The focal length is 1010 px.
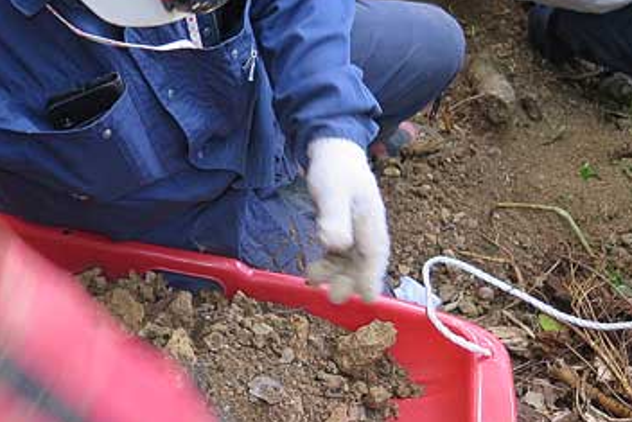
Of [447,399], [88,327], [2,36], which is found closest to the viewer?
[88,327]

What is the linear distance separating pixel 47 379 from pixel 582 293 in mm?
1481

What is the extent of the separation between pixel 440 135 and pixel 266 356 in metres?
0.98

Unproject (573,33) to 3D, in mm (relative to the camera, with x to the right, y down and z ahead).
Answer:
(732, -503, 2792)

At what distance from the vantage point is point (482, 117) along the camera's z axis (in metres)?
2.59

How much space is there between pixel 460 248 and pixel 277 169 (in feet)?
1.61

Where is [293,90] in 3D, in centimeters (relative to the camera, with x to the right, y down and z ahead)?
(-4, -20, 169)

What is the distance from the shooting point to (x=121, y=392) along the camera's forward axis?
100cm

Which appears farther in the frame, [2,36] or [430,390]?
[430,390]

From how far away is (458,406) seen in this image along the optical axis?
5.82 ft

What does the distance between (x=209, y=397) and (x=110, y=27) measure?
2.02 feet

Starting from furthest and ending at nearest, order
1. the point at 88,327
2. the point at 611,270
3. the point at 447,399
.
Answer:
the point at 611,270, the point at 447,399, the point at 88,327

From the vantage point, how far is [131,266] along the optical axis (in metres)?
1.90

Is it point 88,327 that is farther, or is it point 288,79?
point 288,79

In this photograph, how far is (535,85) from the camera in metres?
2.78

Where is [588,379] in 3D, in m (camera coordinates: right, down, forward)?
(0.54, 0.33, 2.01)

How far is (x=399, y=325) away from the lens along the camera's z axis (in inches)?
72.6

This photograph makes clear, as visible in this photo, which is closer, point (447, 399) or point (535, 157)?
point (447, 399)

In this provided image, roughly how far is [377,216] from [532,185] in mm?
954

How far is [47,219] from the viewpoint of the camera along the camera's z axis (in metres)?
1.94

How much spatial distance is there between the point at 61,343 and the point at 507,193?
1632 mm

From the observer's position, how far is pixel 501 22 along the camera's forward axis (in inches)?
115

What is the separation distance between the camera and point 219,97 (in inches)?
69.7
